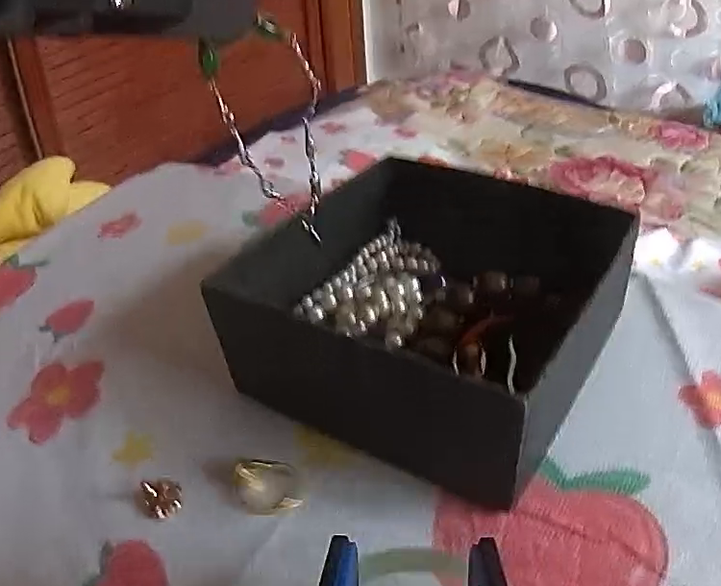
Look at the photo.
Point (188, 142) and the black open box at pixel (417, 379) are 105.4 centimetres apart.
The black open box at pixel (417, 379) sits 16.9 centimetres from the camera.
The range from the camera to point (644, 479) is 18.7 centimetres.
As the crow flies, point (24, 123) to point (104, 290) is 70.3 centimetres.
Between point (24, 123) and point (188, 142), the one closer to the camera is point (24, 123).
Seen from the camera, point (66, 388) lies at a depth of 26.4 centimetres.
Of point (151, 20) and point (207, 131), the one in front from the camera's view is point (151, 20).
